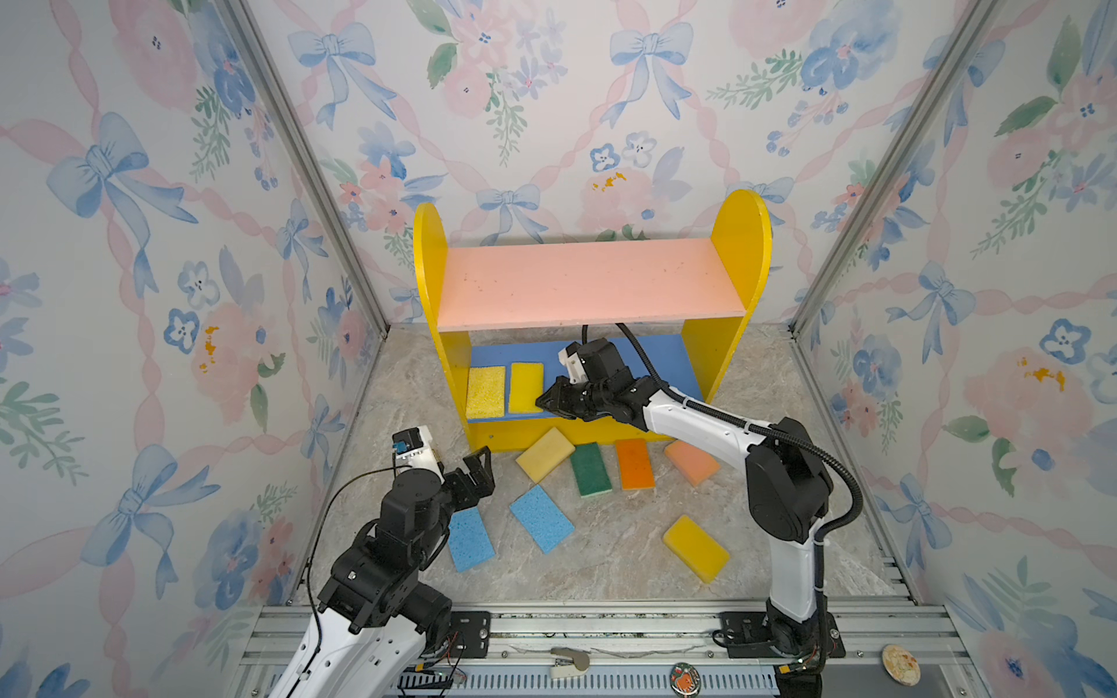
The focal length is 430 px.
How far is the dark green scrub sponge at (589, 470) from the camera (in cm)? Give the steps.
True span ≈ 12.0 cm
Endpoints: (581, 444), (597, 496)
Span in pixels = √((597 - 581)² + (496 - 444)²) = 54 px
Distance = focal length × true span / span in pixels = 430 × 12.0 / 54 = 95.6 cm
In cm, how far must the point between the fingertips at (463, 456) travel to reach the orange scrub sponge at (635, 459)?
40.2
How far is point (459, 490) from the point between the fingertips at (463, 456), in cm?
10.6
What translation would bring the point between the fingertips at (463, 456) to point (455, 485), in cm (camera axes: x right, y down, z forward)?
1.3, 2.1, -10.4
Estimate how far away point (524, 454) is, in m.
0.96
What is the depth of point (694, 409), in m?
0.61
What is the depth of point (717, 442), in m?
0.57
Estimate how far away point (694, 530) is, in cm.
85.5
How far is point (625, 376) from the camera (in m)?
0.73
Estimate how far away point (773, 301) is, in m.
1.21
